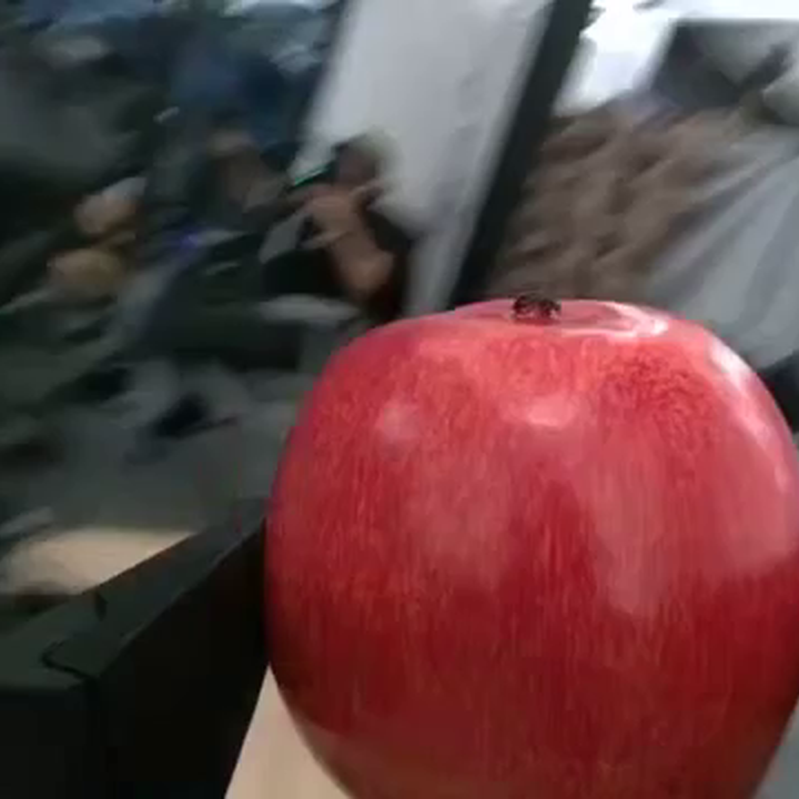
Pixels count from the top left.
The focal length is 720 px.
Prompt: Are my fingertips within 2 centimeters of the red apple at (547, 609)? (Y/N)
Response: N

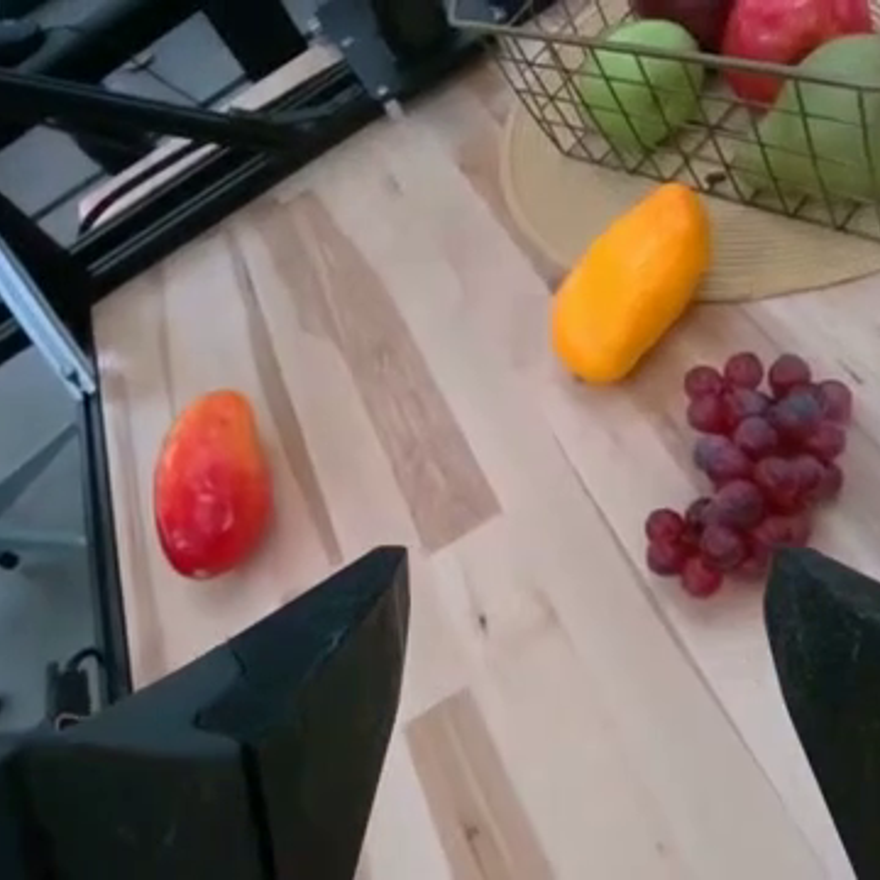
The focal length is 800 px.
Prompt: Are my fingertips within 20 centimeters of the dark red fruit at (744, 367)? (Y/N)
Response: N

